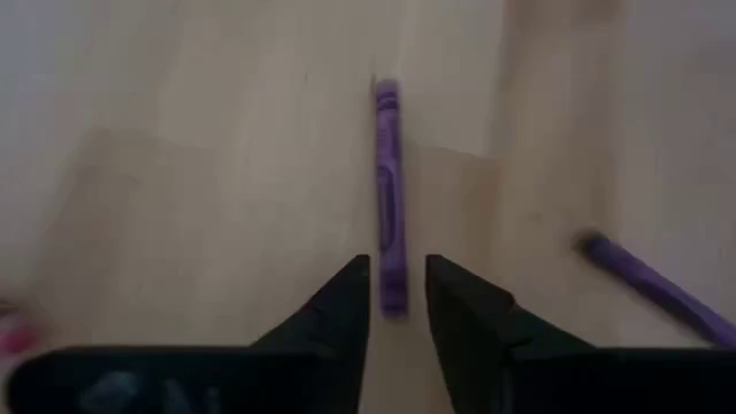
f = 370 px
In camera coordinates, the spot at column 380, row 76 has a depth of fourteen centimetres.
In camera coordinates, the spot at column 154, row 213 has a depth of twelve centimetres.
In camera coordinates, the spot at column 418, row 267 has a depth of thirteen centimetres.
